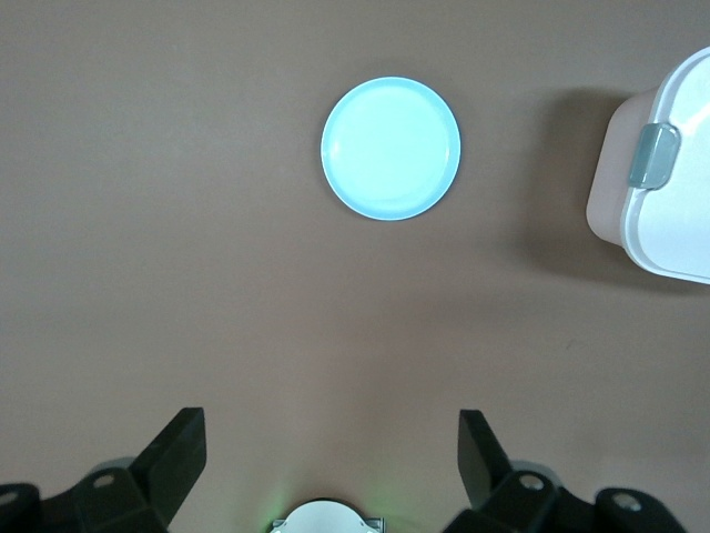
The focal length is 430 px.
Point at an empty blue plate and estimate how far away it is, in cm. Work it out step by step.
Position in the image: (391, 149)
Endpoints: (391, 77), (391, 220)
Apparent size = 220 - 77 = 143 px
Physical size: about 18.7 cm
Depth = focal length * physical size / apparent size = 430 * 18.7 / 143 = 56.2 cm
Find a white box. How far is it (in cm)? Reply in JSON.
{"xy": [666, 212], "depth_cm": 45.1}
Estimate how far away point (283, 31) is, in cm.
56.1
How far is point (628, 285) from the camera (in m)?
0.626
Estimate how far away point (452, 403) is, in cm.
66.9
